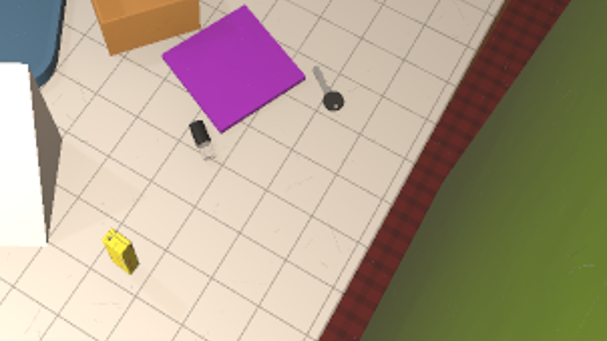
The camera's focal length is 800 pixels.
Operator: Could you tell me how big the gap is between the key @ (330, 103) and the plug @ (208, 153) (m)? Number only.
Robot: 0.114
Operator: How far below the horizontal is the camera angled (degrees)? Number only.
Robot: 68
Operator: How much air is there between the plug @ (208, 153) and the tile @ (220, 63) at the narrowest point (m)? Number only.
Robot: 0.008
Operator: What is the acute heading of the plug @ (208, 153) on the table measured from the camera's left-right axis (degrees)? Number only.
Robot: 67
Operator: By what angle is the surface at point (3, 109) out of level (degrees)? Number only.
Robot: 54
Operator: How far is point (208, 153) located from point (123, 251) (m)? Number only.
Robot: 0.136
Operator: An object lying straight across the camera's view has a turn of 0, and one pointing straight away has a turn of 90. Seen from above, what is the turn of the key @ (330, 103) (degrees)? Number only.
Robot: 64
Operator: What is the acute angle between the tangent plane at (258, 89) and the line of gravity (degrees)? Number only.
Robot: 89
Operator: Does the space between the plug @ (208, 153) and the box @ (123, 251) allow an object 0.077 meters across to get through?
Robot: yep
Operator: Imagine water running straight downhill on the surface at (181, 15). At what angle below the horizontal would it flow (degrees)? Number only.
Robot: 90
